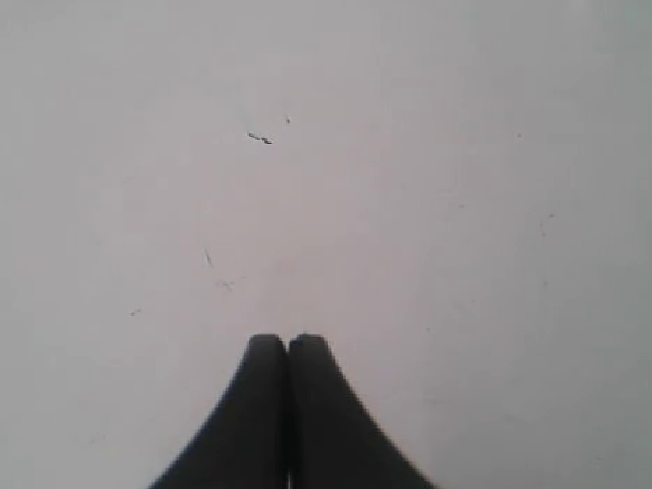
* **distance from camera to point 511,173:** 11.4 in.
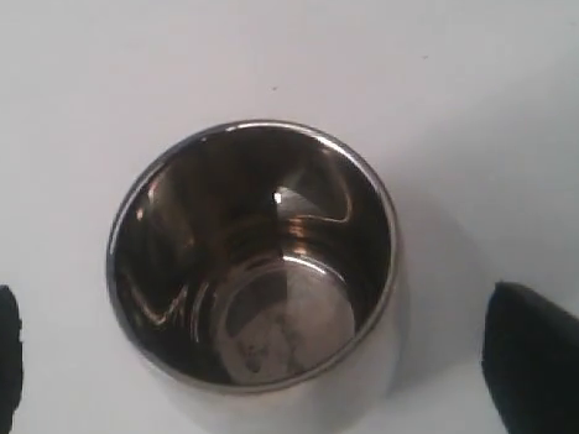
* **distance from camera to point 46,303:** 8.7 in.
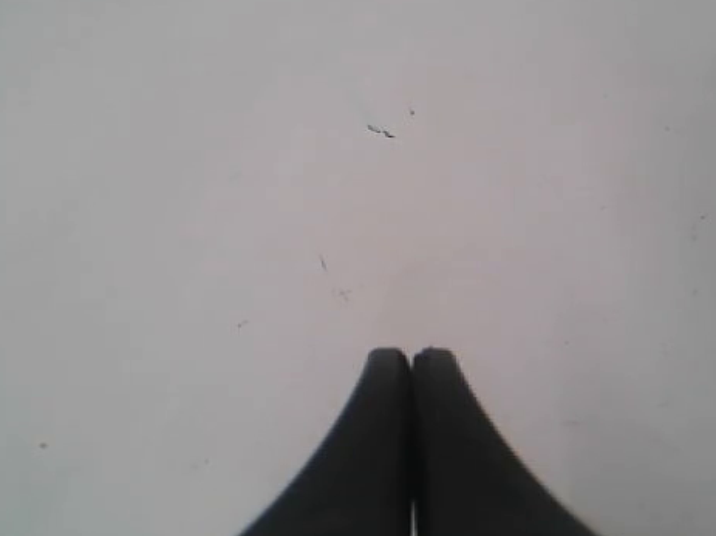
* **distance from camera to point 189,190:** 12.2 in.
